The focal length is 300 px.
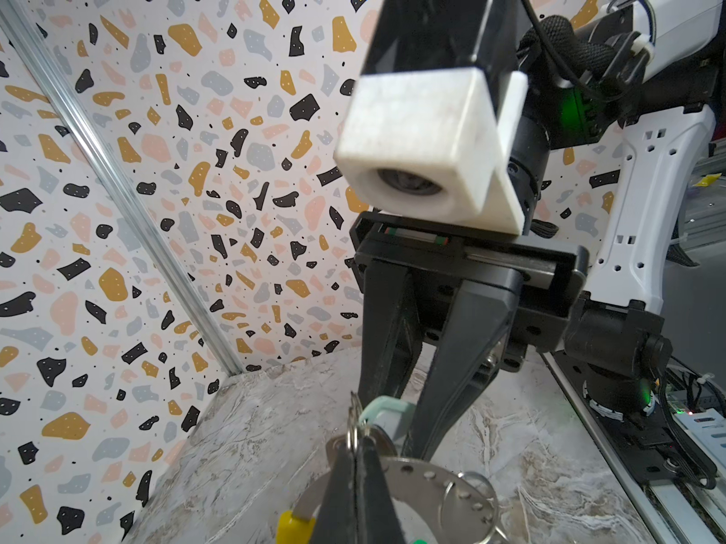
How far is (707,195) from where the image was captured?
738mm

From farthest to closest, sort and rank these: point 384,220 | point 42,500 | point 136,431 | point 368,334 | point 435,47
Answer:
point 136,431 > point 42,500 > point 384,220 > point 368,334 > point 435,47

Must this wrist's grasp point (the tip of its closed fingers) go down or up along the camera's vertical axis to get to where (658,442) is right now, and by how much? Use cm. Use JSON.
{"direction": "down", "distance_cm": 12.0}

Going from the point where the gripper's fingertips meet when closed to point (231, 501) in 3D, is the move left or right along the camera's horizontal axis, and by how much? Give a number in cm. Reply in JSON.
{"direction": "left", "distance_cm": 20.8}

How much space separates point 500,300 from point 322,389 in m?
0.574

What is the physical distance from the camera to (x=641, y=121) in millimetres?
344

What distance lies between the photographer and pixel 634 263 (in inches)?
13.03

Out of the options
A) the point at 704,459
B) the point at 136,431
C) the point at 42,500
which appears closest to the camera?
the point at 704,459

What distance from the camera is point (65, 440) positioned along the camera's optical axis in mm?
461

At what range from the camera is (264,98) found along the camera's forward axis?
596 mm

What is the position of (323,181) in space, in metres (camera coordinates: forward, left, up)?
(0.645, 0.085, 0.175)

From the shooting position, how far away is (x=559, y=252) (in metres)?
0.118

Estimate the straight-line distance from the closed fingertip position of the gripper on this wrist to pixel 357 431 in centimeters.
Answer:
1.0

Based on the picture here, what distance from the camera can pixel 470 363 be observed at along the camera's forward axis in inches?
4.30

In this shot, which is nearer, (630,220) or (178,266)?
(630,220)

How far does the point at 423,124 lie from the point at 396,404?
90mm

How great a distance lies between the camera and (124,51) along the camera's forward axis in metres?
0.584

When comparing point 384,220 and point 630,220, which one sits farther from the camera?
point 630,220

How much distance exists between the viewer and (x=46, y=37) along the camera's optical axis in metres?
0.583

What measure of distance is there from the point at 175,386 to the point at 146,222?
14.29 inches

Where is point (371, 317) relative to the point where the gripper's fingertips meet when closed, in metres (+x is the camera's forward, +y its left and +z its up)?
(0.037, -0.008, 0.037)

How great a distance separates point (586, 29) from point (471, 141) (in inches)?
8.50

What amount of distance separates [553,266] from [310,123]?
58.3 cm

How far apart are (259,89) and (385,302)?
60.9 cm

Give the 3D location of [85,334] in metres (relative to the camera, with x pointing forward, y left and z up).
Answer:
(0.533, 0.508, -0.106)

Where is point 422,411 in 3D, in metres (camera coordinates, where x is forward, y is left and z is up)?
(0.110, -0.021, -0.048)
